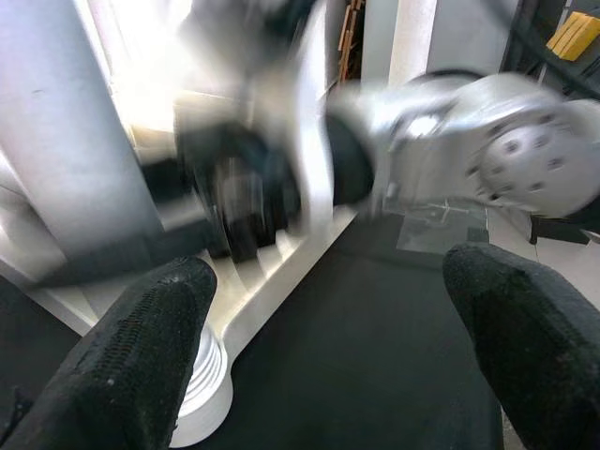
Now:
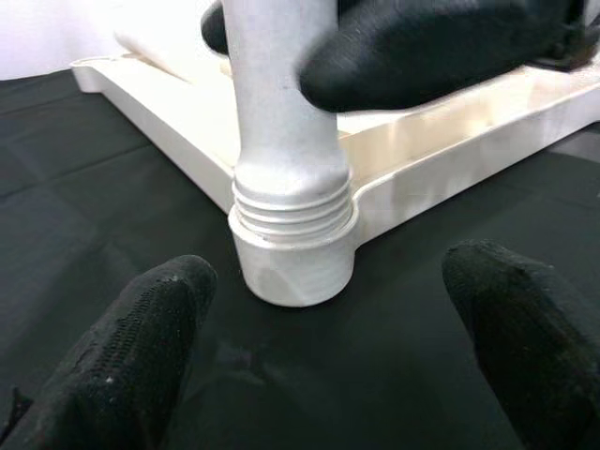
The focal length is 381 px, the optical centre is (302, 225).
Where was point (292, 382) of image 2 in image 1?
out of view
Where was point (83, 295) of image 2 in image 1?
out of view
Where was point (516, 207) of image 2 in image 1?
[352, 278]
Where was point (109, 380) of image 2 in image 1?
on the gripper
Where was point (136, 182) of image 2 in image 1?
[2, 341]
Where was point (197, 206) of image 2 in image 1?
hidden
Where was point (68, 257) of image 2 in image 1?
out of view
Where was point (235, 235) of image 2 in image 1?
hidden
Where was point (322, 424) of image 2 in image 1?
out of view
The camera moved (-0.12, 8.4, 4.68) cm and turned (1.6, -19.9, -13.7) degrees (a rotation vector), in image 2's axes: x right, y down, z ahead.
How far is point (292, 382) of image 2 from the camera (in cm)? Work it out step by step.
Same point in image 1: out of view, so can't triangulate
Estimated depth ≈ 14.6 cm
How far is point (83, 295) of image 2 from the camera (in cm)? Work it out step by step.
Same point in image 1: out of view, so can't triangulate
Estimated depth ≈ 19.1 cm
